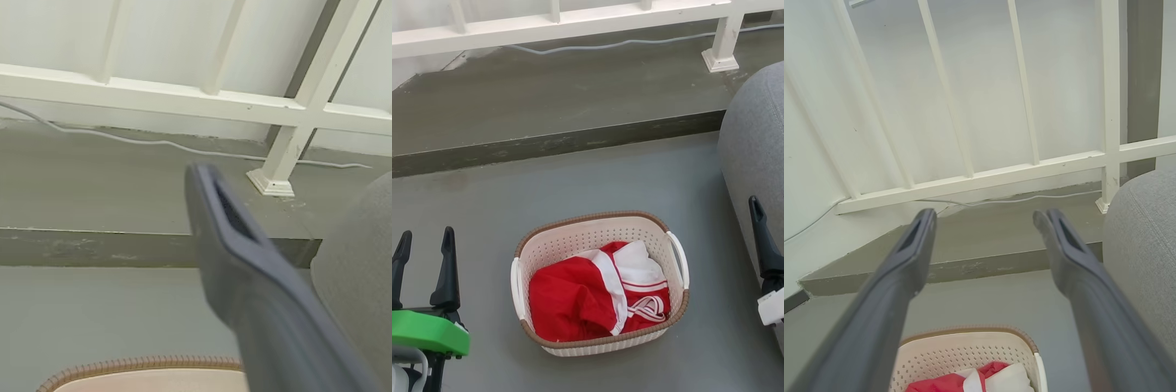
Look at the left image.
Looking at this photo, would you say the point at 193,152 is nearer to the camera than the point at 238,115? (Y/N)
N

How long would a straight line from the point at 33,95 to the point at 272,39 be in cm? Digits only.
60.2

From where the camera is, is the point at 50,145 the more distant one compared to the point at 33,95? (Y/N)
Y

distance from camera to the point at 342,20 in cm? Digits only.
87.8

Checking: how far is the point at 272,39 from my camera right now in cm? Digits only.
110.9

